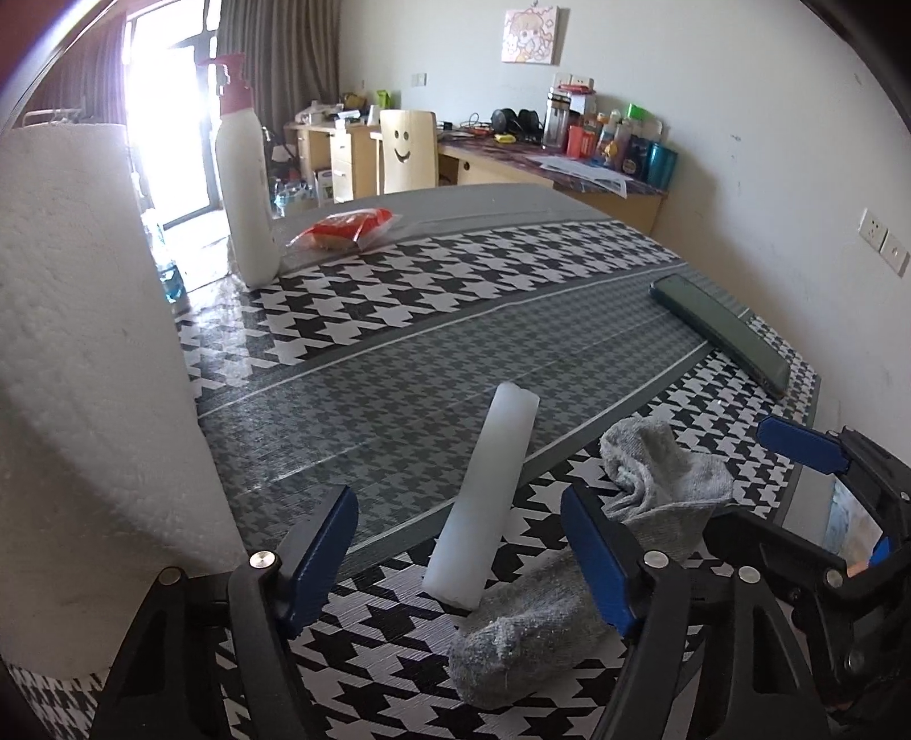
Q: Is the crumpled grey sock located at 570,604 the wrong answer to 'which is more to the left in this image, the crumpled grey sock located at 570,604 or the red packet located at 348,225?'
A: yes
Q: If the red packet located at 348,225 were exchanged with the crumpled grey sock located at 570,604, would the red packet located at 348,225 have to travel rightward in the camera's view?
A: yes
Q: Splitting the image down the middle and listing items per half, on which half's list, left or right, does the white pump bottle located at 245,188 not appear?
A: right
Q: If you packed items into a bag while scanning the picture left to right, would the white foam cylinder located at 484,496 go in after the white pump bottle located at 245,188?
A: yes
